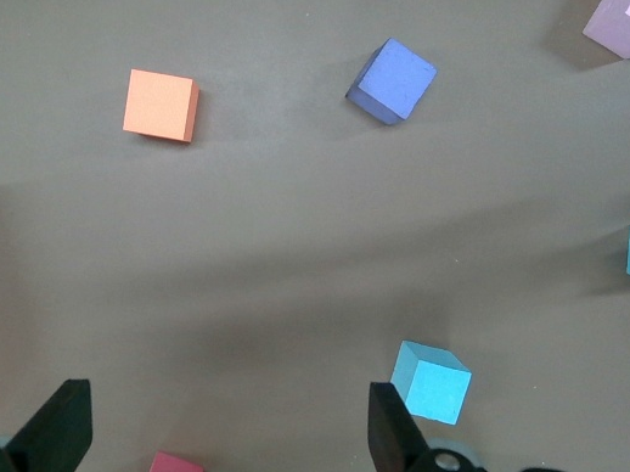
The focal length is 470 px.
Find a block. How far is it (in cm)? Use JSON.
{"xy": [397, 76], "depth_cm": 45.9}
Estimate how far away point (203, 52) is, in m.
0.510
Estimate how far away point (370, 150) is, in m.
0.526
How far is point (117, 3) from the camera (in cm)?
50.2
